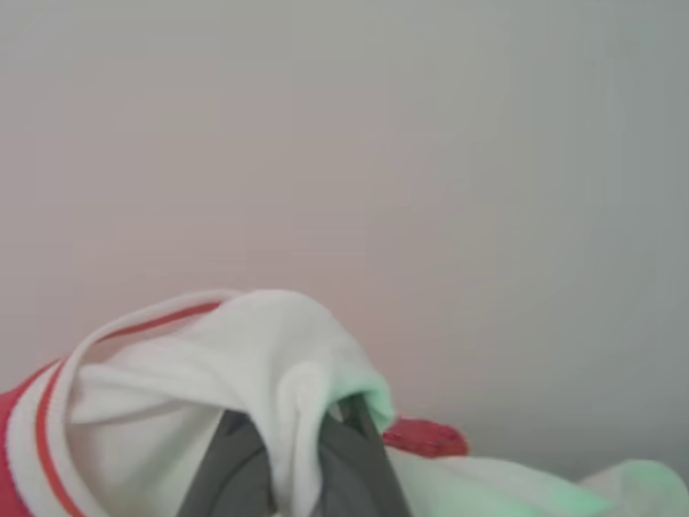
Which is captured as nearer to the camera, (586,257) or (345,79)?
(345,79)

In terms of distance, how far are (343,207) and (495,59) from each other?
0.109m

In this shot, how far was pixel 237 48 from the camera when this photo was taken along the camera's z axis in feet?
0.918

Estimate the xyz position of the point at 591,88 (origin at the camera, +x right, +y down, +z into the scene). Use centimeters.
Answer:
(12.5, -8.7, 29.9)

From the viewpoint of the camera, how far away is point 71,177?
300 millimetres

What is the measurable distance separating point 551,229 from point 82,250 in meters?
0.273

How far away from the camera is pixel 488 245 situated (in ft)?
1.106

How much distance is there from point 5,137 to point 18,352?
0.147m

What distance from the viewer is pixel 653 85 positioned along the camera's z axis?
0.300 meters

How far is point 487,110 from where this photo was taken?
30.0 centimetres

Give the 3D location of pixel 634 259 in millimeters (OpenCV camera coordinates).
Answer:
(169, 1, 346)

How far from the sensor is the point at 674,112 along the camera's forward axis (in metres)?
0.308

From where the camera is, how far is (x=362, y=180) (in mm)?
313

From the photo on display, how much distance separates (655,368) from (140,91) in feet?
1.173

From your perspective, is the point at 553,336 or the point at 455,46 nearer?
the point at 455,46

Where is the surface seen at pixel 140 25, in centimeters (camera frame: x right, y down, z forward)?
(-10.2, -11.7, 27.2)

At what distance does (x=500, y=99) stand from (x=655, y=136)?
0.087m

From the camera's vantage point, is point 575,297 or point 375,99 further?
point 575,297

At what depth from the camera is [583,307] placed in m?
0.358

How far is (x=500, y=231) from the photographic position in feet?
1.093
